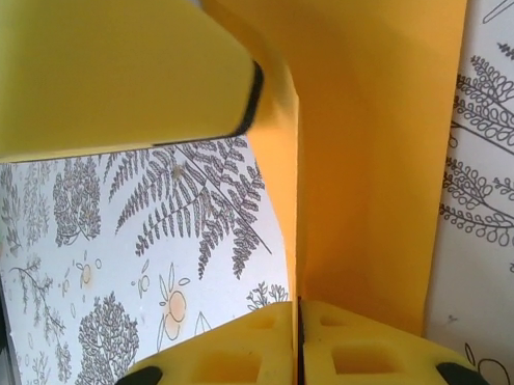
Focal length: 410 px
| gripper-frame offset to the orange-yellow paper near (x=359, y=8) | right 2 cm; up 6 cm; forward 4 cm |
